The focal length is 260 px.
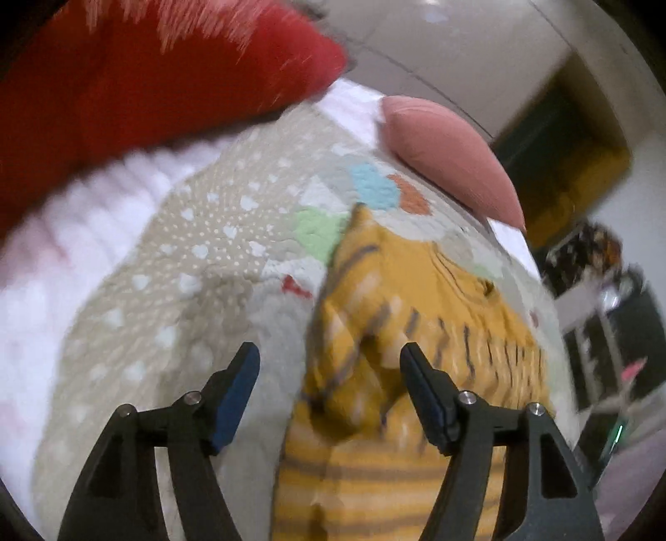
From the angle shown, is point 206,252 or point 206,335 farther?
point 206,252

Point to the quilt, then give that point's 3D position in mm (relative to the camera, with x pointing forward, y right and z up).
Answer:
(187, 258), at (157, -98, 13)

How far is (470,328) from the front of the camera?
0.828 feet

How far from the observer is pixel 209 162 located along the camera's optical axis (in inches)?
8.57

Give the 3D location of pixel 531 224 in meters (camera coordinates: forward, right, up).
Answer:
(2.134, 2.226, 0.592)

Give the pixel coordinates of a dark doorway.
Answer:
[562, 146]

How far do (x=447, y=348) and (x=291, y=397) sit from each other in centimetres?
15.0

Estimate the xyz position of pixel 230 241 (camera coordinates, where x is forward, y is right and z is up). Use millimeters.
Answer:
(182, -76, 28)

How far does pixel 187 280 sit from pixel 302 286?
0.285ft

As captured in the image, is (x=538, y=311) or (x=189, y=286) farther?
(x=538, y=311)

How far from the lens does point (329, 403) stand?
14.1 centimetres

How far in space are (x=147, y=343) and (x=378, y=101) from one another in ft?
3.755

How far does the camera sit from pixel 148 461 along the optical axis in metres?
0.052

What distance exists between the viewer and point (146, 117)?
0.474 feet

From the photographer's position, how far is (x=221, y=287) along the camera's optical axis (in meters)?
0.161

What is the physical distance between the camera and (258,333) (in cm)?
15.8

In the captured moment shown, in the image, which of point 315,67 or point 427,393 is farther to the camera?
point 315,67

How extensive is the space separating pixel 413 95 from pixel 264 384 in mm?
2087

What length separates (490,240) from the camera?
0.498m
